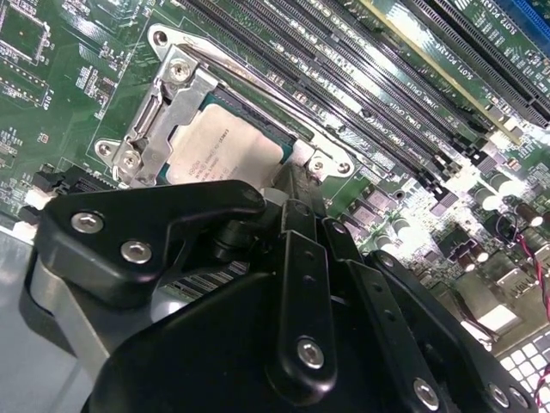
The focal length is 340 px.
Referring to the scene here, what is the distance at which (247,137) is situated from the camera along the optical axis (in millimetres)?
145

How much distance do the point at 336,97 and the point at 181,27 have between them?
2.68 inches

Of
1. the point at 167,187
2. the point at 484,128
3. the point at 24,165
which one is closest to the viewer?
the point at 167,187

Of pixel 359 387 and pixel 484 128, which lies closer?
pixel 359 387

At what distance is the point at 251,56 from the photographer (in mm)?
136

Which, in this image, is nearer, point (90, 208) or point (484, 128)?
point (90, 208)

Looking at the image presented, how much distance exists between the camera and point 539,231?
0.550 ft

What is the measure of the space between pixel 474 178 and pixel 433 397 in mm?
106

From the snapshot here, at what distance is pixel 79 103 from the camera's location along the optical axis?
14.7 centimetres

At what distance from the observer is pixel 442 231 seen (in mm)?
179

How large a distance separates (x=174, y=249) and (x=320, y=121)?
0.09 metres

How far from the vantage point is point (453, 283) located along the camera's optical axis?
19.3 centimetres

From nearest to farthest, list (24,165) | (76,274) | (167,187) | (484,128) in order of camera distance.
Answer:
(76,274) < (167,187) < (484,128) < (24,165)

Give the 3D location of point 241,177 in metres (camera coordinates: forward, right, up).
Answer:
(0.155, -0.014, 0.012)

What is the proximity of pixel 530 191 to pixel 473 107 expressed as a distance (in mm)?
59

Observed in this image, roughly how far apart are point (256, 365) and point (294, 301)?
1.6 centimetres

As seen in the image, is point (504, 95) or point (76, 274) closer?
point (76, 274)

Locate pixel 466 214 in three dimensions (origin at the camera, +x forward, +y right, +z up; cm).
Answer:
(17.4, 9.9, -0.5)

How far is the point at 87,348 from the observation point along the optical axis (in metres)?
0.06

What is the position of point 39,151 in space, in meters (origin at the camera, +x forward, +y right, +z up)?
(0.158, -0.110, 0.025)

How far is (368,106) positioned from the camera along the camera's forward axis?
146mm

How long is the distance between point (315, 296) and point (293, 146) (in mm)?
85

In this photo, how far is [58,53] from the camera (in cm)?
13.7
